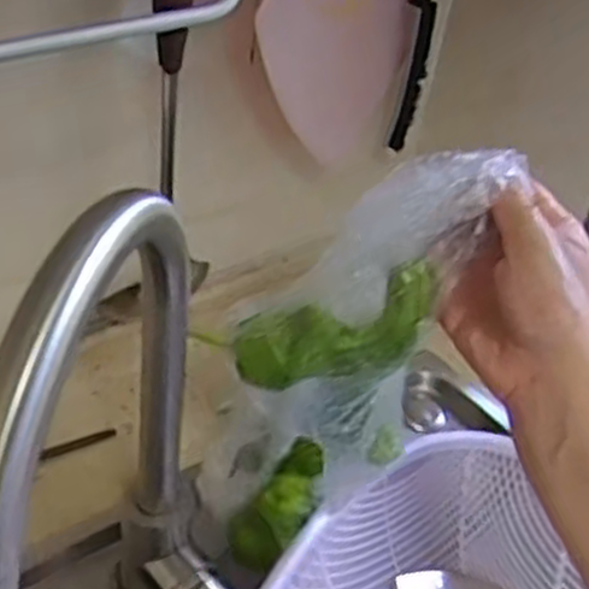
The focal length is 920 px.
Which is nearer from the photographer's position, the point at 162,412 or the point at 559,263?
the point at 559,263

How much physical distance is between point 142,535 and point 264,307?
17.2 cm

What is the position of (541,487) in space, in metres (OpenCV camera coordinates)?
(0.105, 0.082, 0.395)

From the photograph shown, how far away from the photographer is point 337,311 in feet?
1.505

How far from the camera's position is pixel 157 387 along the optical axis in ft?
1.572

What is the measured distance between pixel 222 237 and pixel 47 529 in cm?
25.2

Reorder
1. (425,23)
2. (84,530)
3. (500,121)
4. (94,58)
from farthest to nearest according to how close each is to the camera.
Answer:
(500,121)
(425,23)
(84,530)
(94,58)

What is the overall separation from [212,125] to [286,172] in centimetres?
6.7

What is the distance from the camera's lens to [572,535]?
38.0cm

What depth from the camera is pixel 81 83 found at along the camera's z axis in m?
0.565

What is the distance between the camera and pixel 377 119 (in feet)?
2.470

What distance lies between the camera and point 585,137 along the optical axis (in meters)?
0.713

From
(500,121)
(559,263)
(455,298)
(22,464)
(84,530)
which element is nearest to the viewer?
(22,464)

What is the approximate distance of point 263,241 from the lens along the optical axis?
73.7 cm

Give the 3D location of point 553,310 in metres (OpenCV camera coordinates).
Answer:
(0.110, 0.007, 0.391)

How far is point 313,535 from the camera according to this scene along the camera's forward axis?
23.66 inches

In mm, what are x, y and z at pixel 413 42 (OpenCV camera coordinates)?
(93, -196, 714)

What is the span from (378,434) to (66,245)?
0.282 m

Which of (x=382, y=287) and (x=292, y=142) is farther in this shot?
(x=292, y=142)

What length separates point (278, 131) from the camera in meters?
0.670

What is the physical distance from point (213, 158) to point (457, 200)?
0.301 m

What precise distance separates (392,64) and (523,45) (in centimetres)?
12.4

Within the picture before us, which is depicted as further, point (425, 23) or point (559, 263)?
point (425, 23)
